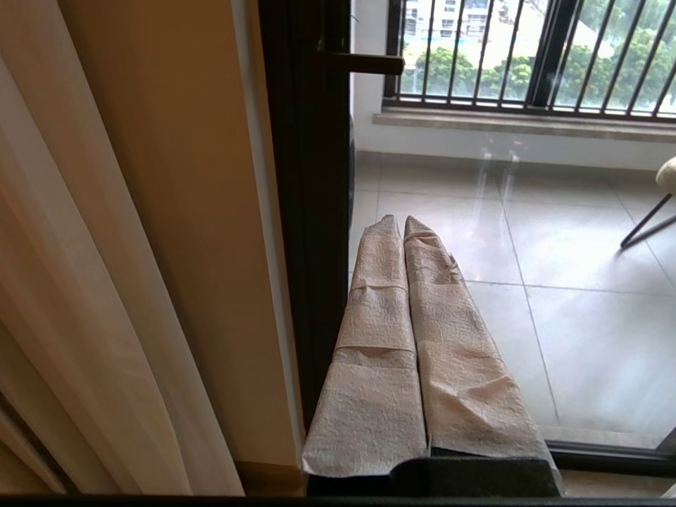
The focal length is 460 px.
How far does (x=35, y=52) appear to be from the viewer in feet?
1.495

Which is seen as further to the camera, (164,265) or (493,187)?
(493,187)

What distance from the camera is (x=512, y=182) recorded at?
6.549ft

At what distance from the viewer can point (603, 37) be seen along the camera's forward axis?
5.878 ft

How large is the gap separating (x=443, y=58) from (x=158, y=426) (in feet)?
5.843

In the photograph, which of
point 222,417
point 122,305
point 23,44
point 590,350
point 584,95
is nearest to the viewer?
point 23,44

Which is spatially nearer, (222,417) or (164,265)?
(164,265)

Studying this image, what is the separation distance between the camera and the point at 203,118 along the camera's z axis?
56.5 centimetres

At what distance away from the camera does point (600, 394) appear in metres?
1.307

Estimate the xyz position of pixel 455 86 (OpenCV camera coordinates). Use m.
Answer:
(0.524, -0.729, 2.023)

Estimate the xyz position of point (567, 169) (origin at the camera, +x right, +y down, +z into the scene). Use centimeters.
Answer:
(103.9, -37.6, 203.9)

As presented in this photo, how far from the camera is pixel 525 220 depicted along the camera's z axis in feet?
6.038

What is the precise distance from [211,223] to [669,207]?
5.852ft

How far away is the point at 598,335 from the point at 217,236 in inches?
51.67

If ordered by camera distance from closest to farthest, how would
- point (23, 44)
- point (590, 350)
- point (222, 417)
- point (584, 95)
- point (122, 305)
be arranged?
1. point (23, 44)
2. point (122, 305)
3. point (222, 417)
4. point (590, 350)
5. point (584, 95)

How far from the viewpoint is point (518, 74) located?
6.373 ft

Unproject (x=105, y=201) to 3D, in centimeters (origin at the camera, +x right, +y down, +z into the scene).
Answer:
(-26.5, -5.9, 54.9)

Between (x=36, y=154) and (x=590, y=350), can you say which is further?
(x=590, y=350)

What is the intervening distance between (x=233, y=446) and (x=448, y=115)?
1.571 meters

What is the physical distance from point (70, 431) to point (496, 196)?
66.64 inches

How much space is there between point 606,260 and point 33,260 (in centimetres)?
176.7

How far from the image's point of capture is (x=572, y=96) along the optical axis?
1.967 m

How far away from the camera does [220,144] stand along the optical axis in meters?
0.583
